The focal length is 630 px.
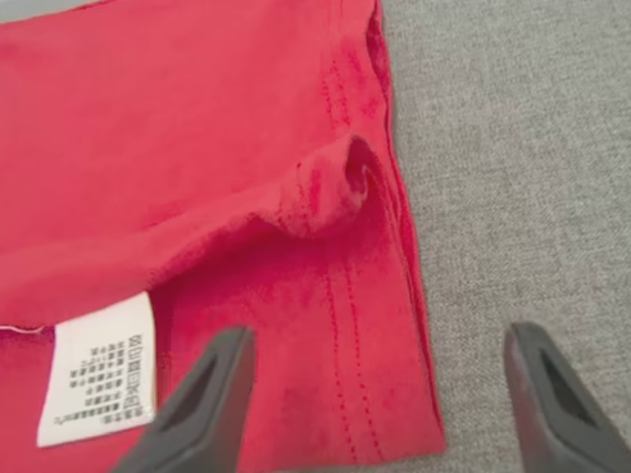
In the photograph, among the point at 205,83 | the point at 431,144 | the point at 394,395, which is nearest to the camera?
the point at 394,395

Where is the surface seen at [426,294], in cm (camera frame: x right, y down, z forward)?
(2.7, 1.4, 15.0)

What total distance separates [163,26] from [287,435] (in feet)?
0.629

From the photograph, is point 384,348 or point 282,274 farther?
point 282,274

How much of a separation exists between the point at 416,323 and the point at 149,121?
0.131 metres

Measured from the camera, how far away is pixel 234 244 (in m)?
0.154

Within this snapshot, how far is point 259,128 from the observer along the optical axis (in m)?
0.209

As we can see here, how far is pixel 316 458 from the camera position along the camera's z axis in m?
0.131

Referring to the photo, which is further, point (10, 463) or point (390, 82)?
point (390, 82)

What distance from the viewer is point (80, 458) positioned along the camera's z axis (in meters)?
0.139

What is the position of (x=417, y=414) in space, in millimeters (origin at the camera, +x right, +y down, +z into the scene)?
(21, 37, 127)

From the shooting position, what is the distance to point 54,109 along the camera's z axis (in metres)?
0.253

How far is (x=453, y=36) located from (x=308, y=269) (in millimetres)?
100

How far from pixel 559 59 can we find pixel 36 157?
0.577ft

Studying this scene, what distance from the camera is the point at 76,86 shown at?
0.259 m

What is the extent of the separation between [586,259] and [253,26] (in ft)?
0.527

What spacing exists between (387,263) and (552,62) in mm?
86

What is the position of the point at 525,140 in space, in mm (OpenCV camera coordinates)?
(57, -26, 171)

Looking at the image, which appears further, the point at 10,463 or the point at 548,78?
the point at 548,78

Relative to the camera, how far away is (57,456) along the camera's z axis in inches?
5.61

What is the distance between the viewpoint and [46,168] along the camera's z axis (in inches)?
9.03

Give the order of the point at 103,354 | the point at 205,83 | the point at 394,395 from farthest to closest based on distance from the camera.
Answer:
the point at 205,83 → the point at 103,354 → the point at 394,395

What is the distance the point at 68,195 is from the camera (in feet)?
0.710
